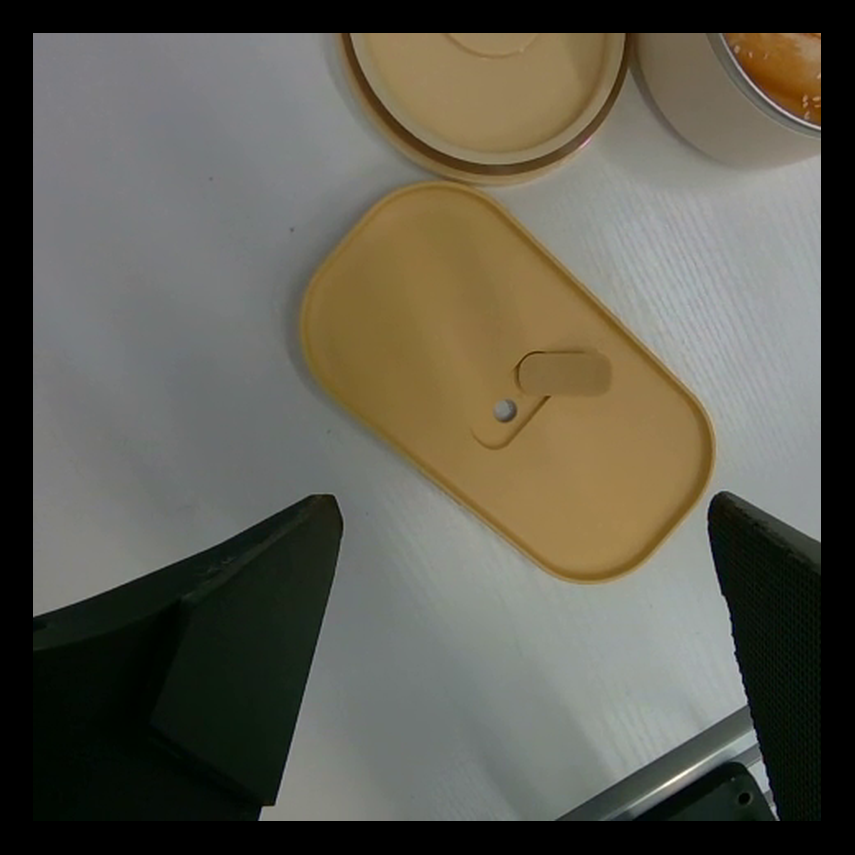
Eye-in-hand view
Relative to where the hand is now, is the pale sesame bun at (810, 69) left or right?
right
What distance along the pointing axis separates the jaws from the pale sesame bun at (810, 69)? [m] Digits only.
0.156
